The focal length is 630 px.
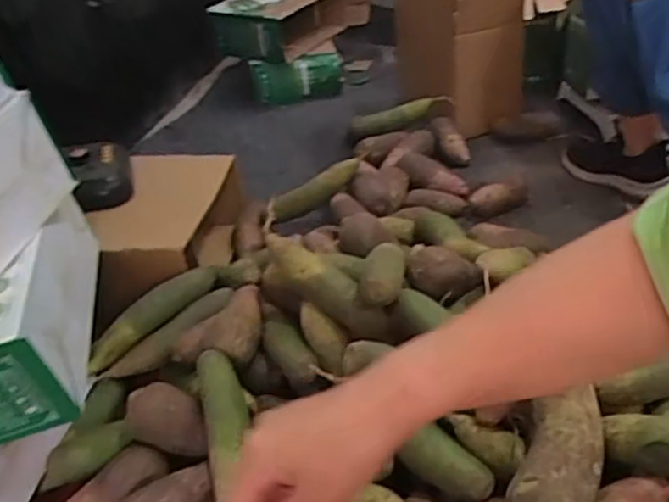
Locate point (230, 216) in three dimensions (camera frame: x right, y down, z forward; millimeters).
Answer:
(-223, -73, 1346)

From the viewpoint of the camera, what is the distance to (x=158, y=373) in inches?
38.11

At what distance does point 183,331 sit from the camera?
3.169 feet

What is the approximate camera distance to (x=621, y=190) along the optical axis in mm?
1306

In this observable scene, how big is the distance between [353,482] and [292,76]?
1.75m

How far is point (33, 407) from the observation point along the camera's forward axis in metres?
0.69

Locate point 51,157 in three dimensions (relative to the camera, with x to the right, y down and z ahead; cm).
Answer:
(-36.1, -12.0, 80.3)

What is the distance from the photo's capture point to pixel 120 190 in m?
1.14

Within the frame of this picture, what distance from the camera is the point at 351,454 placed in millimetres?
345

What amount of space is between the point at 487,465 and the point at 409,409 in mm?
395

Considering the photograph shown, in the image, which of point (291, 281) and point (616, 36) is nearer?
point (291, 281)

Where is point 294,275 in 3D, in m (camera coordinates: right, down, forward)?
(-0.056, 0.034, 0.878)

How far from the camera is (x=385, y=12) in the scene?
2.30m

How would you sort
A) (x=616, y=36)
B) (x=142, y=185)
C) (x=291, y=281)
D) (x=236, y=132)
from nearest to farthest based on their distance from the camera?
(x=291, y=281) < (x=616, y=36) < (x=142, y=185) < (x=236, y=132)

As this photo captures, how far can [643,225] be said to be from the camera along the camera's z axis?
1.032 feet

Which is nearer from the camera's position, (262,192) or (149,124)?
(262,192)

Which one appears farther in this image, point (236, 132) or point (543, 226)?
point (236, 132)

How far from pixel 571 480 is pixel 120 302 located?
73.5 cm

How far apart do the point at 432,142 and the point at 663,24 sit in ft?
1.97

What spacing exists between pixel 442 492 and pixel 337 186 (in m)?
0.69

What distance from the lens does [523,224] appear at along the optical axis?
4.154 feet

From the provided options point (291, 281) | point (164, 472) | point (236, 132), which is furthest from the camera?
point (236, 132)

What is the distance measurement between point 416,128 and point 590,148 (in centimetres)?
41.5
